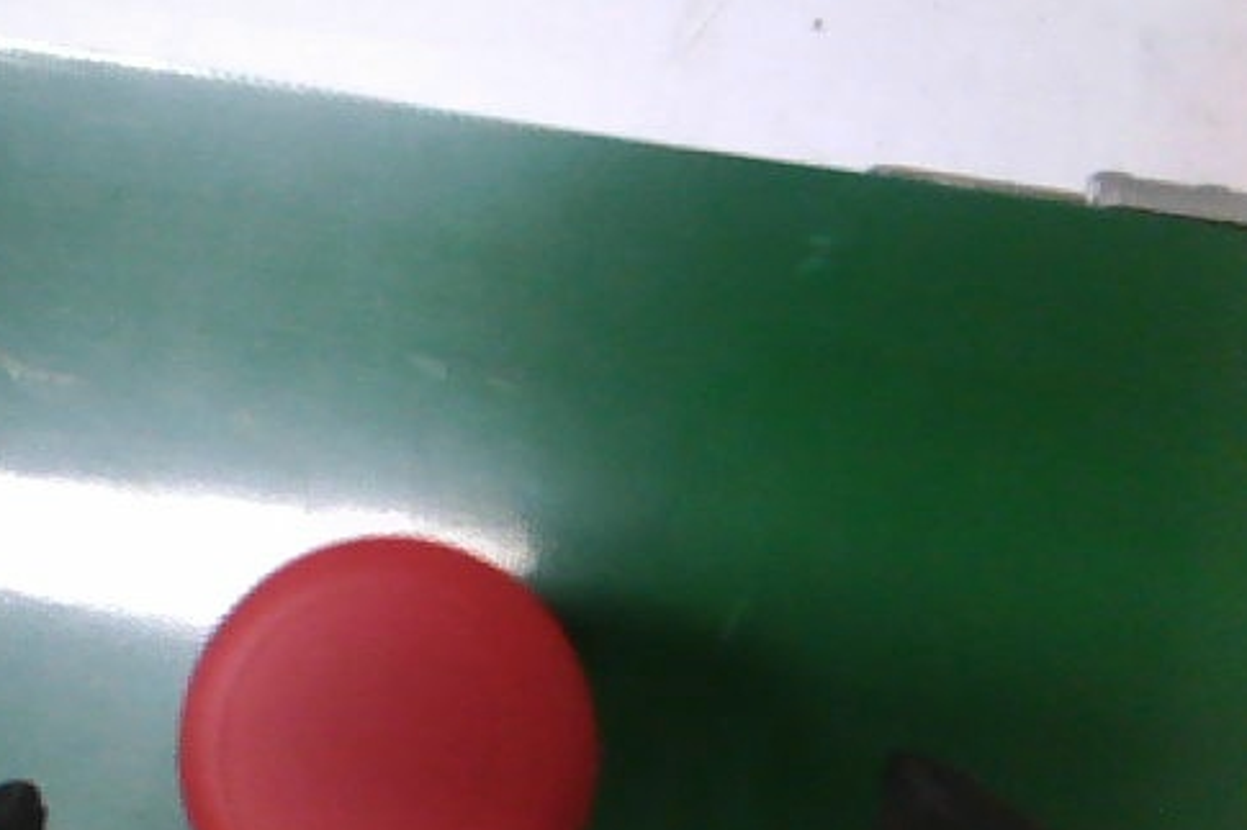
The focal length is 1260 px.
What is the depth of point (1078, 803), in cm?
18.3
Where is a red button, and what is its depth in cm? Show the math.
Position in the image: (389, 733)
Opposite edges: (181, 754), (595, 754)
Apparent size = 595 - 181 = 414 px
Physical size ≈ 4.1 cm
Depth = focal length * physical size / apparent size = 1260 * 4.1 / 414 = 12.5 cm
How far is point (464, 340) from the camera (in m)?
0.191
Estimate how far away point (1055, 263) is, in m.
0.190
